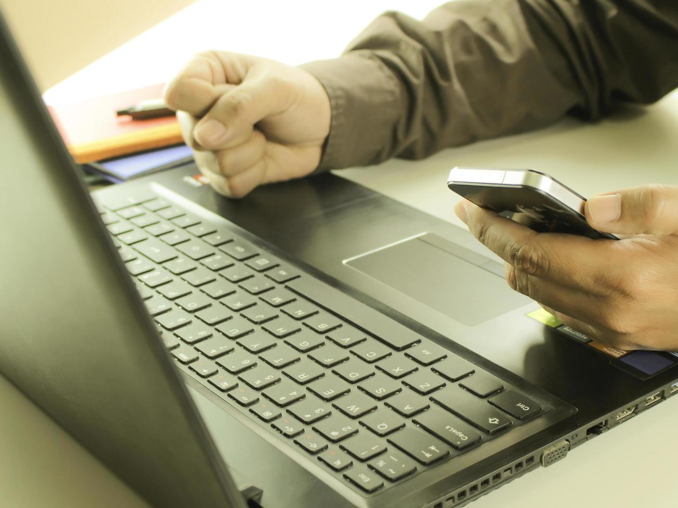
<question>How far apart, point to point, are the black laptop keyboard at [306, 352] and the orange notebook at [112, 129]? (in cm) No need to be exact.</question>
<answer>approx. 37 cm</answer>
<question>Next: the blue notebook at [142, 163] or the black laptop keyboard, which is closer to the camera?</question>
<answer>the black laptop keyboard</answer>
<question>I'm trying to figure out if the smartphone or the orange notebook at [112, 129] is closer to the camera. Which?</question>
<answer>the smartphone</answer>
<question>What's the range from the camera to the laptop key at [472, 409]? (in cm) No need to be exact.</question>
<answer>approx. 65 cm</answer>
